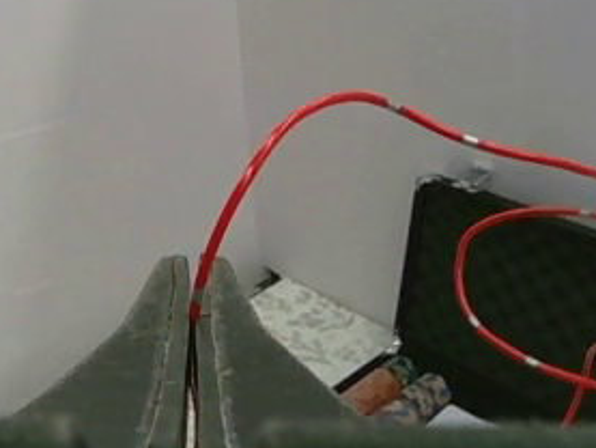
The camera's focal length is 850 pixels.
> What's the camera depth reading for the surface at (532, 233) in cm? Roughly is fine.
About 86 cm.
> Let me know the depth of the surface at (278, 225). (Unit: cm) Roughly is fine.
The surface at (278, 225) sits about 119 cm away.
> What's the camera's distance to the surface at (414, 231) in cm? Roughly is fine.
The depth is 96 cm.
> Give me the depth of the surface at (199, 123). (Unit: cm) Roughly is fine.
About 108 cm from the camera.
